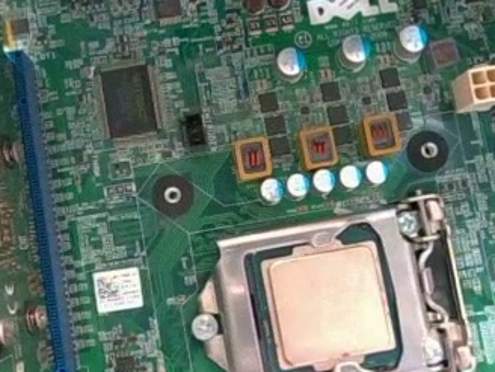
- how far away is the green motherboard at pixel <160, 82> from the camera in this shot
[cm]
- 17.6 centimetres.
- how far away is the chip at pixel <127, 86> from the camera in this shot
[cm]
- 17.3 centimetres.
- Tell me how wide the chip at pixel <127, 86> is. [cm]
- 1.5 centimetres.
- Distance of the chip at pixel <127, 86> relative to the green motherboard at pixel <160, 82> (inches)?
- 0.4 inches.
